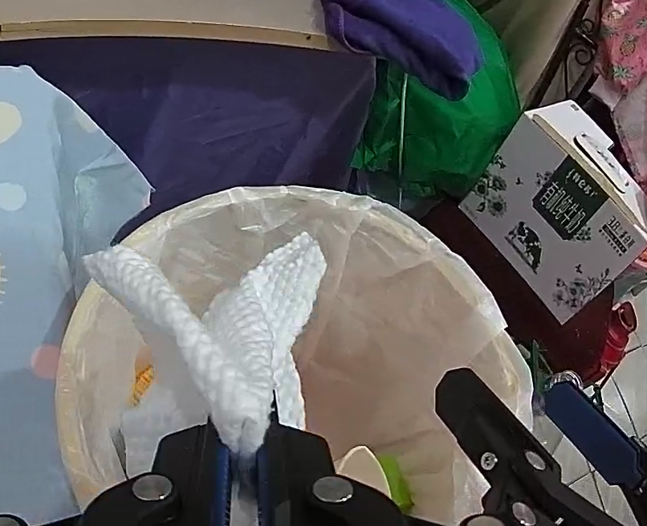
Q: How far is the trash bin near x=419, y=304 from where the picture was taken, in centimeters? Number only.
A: 32.7
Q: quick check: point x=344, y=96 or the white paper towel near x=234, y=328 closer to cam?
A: white paper towel near x=234, y=328
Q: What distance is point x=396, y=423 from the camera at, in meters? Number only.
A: 0.354
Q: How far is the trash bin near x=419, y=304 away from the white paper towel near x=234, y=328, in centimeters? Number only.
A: 21.9
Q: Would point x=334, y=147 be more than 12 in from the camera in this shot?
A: Yes
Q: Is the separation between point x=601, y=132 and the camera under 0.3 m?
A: No
